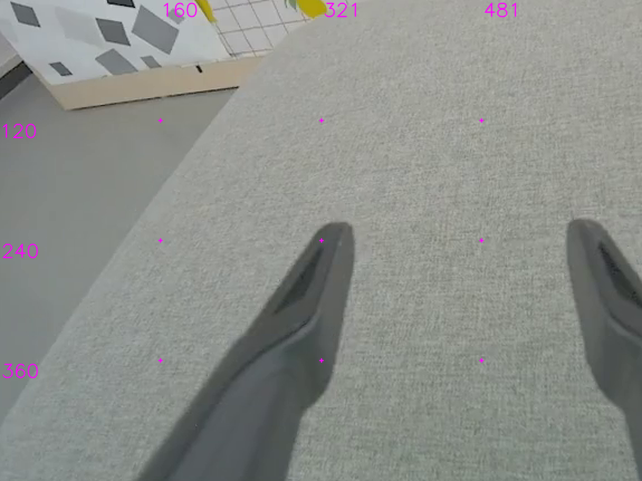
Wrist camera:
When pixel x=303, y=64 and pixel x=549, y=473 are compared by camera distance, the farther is pixel x=303, y=64.
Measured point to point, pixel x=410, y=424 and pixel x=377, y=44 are 28.3 centimetres apart.
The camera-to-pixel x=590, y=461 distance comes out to 16.0 centimetres.
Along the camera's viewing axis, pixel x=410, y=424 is 19.5 centimetres out.
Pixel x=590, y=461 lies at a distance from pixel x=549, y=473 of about 1.3 centimetres.
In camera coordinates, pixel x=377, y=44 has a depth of 38.7 centimetres.
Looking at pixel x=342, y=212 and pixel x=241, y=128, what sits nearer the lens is pixel x=342, y=212.
